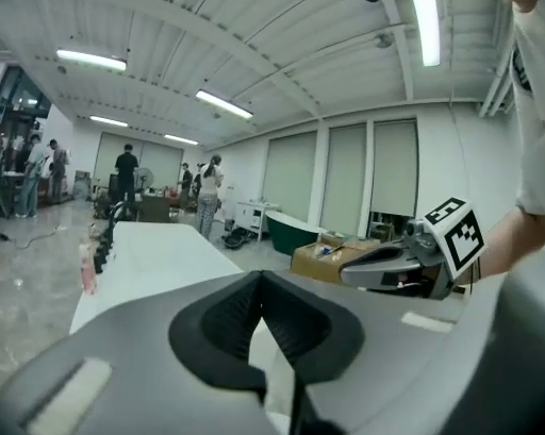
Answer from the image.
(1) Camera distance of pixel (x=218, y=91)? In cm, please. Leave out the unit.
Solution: 249
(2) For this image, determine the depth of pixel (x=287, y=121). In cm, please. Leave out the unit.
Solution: 340
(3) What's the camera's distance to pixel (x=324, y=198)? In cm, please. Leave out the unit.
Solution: 327
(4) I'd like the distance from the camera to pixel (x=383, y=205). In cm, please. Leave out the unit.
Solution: 255
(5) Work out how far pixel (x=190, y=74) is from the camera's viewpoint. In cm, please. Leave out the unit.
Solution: 191
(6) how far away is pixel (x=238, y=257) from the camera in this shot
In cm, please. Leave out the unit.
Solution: 259
